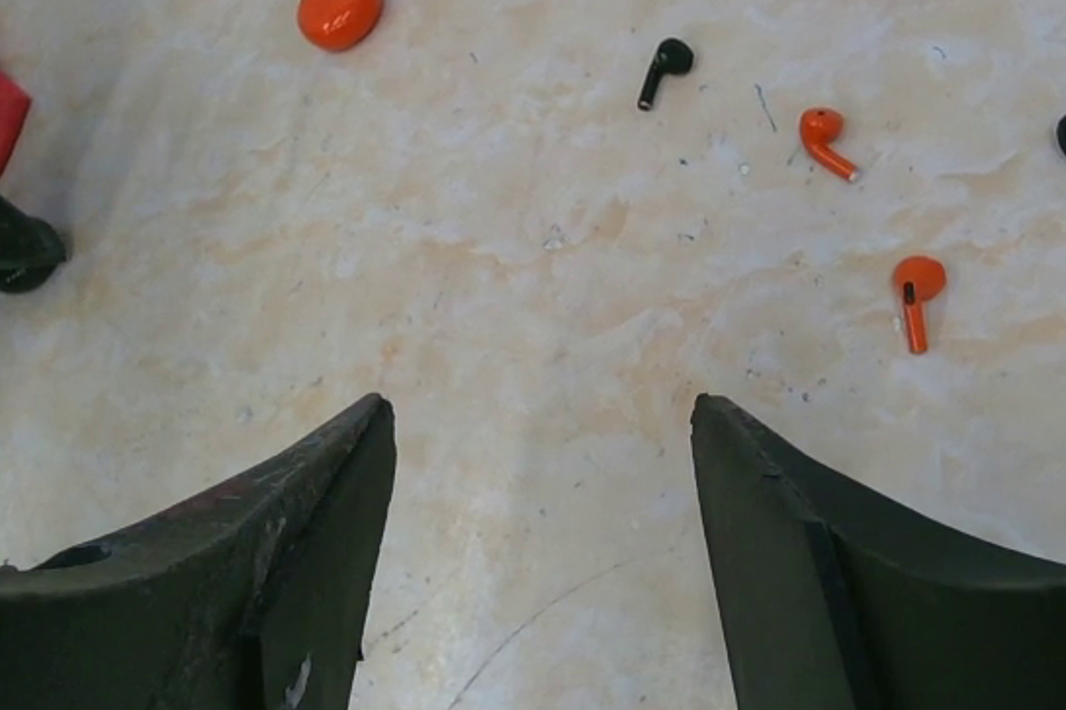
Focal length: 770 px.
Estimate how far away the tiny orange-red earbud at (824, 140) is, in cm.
29.2
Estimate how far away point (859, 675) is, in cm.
7.0
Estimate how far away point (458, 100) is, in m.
0.376
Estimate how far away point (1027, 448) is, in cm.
23.2
